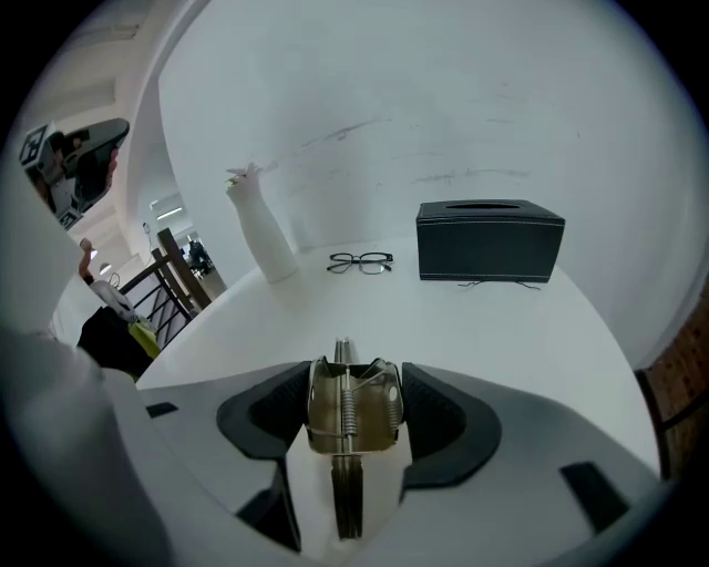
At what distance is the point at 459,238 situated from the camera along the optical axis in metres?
0.189

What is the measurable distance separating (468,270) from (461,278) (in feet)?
0.051

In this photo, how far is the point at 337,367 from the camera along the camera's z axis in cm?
9.4

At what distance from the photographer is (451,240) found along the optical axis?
0.195m

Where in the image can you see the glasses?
(360, 263)

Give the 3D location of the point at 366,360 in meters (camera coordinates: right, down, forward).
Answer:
(0.010, 0.083, 0.165)

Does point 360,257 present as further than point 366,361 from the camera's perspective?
Yes

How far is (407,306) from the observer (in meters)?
0.214

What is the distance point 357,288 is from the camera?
0.904 feet

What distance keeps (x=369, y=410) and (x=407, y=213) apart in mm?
389

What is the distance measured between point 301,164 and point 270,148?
0.421 ft

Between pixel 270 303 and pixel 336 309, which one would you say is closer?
pixel 336 309

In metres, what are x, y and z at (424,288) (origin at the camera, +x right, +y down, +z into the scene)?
(0.098, 0.010, 0.231)

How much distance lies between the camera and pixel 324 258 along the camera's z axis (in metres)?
0.419

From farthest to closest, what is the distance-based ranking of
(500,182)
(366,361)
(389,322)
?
(500,182)
(389,322)
(366,361)

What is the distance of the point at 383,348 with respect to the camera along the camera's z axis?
172mm

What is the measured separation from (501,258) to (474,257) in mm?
37

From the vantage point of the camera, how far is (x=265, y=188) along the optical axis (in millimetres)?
461
